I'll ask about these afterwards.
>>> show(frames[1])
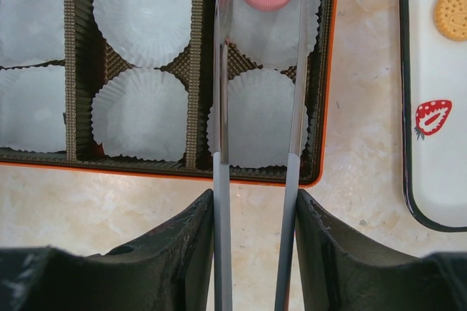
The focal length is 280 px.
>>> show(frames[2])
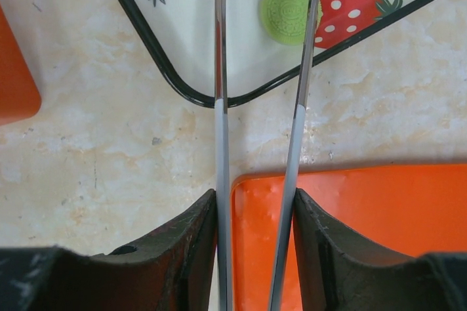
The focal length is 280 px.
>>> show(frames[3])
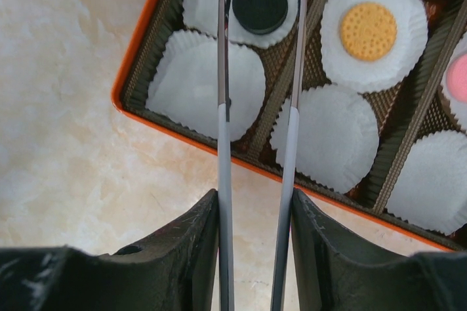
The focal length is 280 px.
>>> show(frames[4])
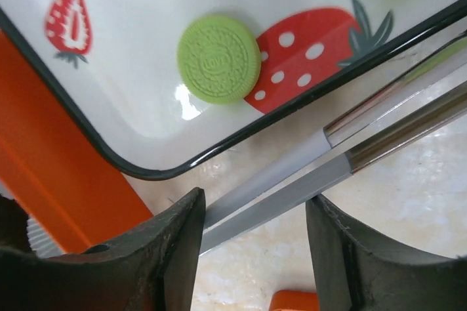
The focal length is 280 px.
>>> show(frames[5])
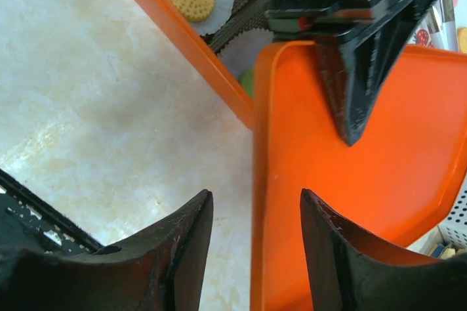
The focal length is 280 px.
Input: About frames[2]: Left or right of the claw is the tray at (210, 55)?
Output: left
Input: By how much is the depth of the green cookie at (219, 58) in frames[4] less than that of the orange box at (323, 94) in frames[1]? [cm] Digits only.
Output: 7.3
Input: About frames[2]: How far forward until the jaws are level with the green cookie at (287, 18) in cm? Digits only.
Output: 12.4
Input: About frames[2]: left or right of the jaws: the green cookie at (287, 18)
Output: right
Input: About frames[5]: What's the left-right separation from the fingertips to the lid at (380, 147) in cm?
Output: 10.1 right
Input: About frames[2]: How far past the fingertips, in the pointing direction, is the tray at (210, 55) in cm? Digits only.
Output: 11.0
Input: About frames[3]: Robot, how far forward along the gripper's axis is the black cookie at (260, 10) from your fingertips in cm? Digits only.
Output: 16.4
